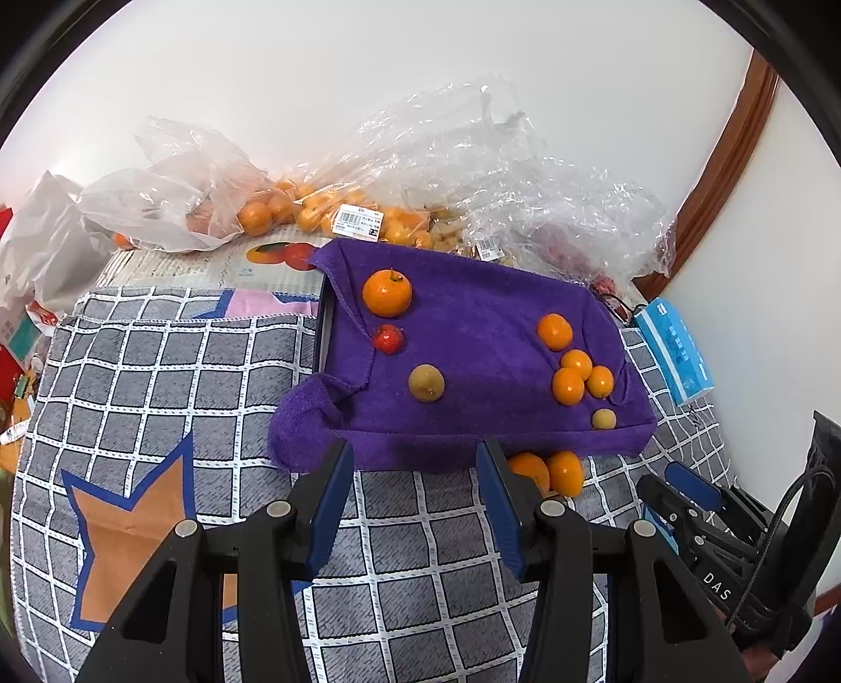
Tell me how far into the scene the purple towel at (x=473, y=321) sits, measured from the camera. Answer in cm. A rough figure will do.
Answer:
32 centimeters, roughly.
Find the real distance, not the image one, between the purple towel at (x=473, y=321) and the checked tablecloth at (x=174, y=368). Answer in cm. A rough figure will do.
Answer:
28 centimeters or so.
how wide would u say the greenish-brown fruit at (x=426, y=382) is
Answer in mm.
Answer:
I'd put it at 27 millimeters.
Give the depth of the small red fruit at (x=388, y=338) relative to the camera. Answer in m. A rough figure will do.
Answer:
Somewhere near 0.25 meters.
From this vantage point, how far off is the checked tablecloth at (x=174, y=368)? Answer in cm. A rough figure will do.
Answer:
Looks like 20 centimeters.
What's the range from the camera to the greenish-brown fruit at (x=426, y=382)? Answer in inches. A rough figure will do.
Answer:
Around 9 inches.
